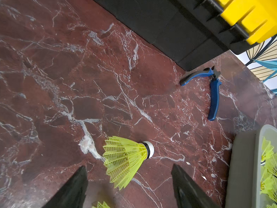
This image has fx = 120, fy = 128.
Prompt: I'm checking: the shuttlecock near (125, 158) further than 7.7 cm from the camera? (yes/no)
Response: Yes

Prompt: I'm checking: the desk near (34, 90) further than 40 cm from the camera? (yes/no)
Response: No

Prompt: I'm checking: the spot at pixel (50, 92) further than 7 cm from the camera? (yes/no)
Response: Yes

